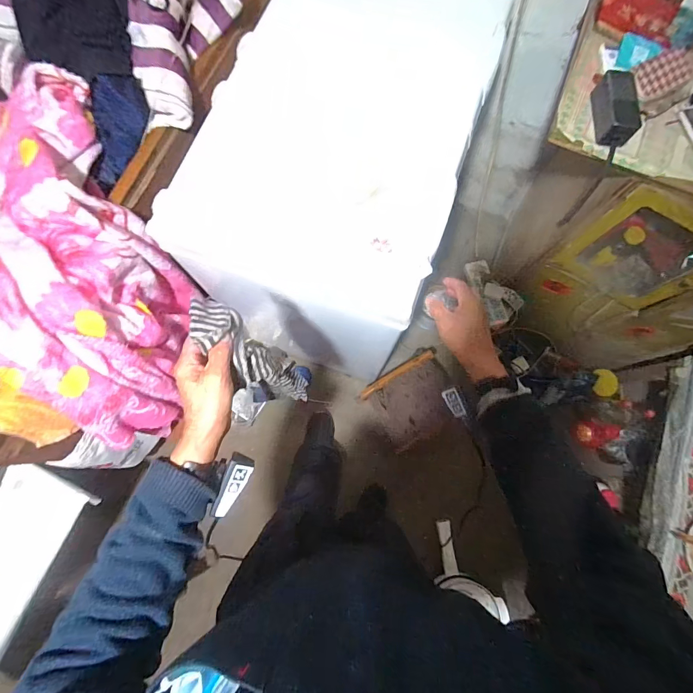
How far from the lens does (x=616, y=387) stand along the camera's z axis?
51.48 inches

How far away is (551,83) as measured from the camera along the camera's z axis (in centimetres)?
104.0

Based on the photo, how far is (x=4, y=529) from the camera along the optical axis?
864mm

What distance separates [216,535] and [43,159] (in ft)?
3.828

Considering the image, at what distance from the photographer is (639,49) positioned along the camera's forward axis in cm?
71.5

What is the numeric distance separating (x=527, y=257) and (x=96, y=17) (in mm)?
1212

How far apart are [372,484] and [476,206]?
1158 millimetres

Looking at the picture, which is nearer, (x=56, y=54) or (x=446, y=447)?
(x=56, y=54)

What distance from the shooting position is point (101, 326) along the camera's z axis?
0.673 meters

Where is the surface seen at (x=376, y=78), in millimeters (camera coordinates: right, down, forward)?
(69, -611, 830)

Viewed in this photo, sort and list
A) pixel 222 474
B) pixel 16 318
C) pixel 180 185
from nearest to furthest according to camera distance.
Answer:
pixel 222 474 → pixel 16 318 → pixel 180 185

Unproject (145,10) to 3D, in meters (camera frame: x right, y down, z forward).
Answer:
(-0.418, -0.700, 0.758)

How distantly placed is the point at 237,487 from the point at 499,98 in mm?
1330

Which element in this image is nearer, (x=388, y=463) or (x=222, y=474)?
(x=222, y=474)

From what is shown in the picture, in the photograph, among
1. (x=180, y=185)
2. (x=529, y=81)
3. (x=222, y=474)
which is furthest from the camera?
(x=529, y=81)

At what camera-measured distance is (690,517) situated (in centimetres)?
92.1

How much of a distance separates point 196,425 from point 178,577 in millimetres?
150

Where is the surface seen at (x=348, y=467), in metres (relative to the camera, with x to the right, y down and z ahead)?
(0.007, 0.446, 1.341)

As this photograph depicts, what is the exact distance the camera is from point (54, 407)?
2.417 feet

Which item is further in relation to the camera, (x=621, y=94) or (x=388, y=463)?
(x=388, y=463)

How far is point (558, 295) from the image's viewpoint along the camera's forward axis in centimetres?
109.4

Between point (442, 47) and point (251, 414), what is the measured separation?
122.9 cm

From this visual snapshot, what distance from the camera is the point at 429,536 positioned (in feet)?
4.113
